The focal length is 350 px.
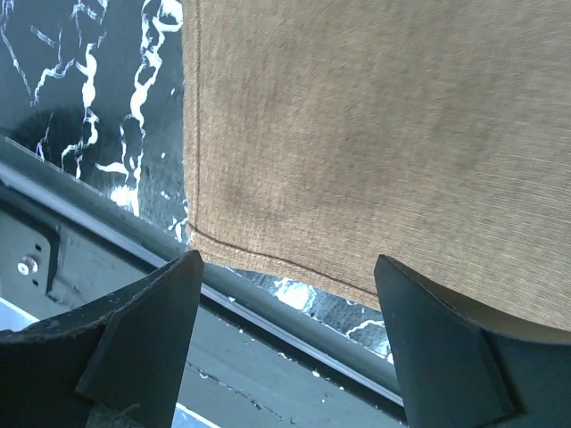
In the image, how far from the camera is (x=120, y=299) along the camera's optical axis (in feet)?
0.310

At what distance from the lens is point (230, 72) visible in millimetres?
175

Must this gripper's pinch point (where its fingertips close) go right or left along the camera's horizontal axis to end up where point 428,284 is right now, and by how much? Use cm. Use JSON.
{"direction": "right", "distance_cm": 4.4}

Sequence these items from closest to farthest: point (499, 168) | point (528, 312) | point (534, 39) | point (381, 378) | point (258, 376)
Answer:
point (534, 39)
point (499, 168)
point (528, 312)
point (381, 378)
point (258, 376)

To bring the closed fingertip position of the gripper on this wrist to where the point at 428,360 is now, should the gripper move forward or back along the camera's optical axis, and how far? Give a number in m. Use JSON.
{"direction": "back", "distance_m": 0.057}

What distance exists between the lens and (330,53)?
159 millimetres

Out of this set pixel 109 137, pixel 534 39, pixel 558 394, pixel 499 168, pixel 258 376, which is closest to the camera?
pixel 558 394

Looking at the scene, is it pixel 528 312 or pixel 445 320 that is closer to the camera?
pixel 445 320

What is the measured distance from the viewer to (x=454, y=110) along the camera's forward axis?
152mm

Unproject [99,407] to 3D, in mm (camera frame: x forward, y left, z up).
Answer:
(73, 40, -40)

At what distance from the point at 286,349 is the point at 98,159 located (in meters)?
0.184

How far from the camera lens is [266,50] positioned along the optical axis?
16.6 centimetres

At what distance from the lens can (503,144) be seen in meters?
0.153

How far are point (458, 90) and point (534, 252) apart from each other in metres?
0.086

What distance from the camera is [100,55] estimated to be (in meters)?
0.194

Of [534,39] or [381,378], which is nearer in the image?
[534,39]

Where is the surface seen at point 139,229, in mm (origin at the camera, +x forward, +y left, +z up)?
(246, 106, -8)

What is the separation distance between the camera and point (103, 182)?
0.761ft

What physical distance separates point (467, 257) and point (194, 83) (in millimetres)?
169

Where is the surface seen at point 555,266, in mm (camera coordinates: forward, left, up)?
(165, -127, -23)

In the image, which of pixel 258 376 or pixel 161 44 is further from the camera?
pixel 258 376

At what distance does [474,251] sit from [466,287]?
0.078ft

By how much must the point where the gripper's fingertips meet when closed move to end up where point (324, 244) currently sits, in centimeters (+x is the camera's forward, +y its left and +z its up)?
(5.4, -2.2, 0.4)

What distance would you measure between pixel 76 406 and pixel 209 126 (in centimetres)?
15.1

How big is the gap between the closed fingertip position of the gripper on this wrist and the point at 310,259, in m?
0.063

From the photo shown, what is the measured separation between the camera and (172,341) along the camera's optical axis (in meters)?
0.115

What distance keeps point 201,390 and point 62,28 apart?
276 millimetres
